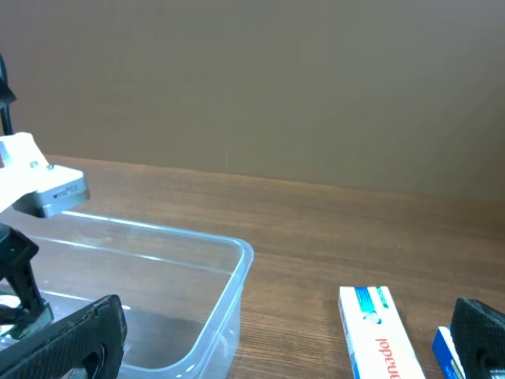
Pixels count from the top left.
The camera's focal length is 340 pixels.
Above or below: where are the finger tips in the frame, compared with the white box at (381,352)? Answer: above
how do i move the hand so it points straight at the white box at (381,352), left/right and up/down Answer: right by 6.9 cm / down by 17.2 cm
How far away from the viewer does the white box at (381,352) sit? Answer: 28.5 cm
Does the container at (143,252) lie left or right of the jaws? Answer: left
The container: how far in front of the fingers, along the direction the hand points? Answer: 17.6 cm
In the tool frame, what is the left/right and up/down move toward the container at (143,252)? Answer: left by 13.7 cm / down by 10.4 cm
